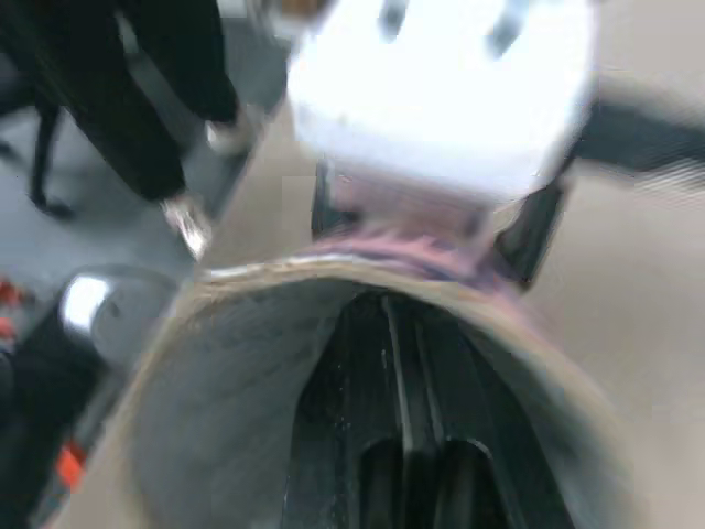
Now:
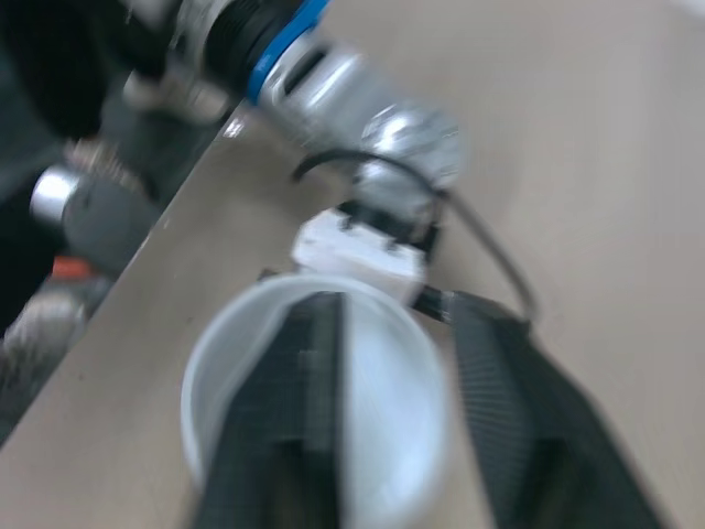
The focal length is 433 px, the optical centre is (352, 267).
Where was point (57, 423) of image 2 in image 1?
out of view
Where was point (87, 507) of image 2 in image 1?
out of view
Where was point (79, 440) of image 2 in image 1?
out of view
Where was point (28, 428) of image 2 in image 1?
out of view
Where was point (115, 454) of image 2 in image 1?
out of view
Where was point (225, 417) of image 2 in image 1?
on the gripper
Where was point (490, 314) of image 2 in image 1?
on the gripper
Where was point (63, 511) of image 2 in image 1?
out of view
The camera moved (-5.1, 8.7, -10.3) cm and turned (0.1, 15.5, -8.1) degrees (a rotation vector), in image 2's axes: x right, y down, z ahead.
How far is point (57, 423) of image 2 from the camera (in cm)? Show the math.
Same point in image 1: out of view, so can't triangulate
Estimated depth ≈ 20.4 cm
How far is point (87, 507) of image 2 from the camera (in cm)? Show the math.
Same point in image 1: out of view, so can't triangulate
Estimated depth ≈ 19.3 cm
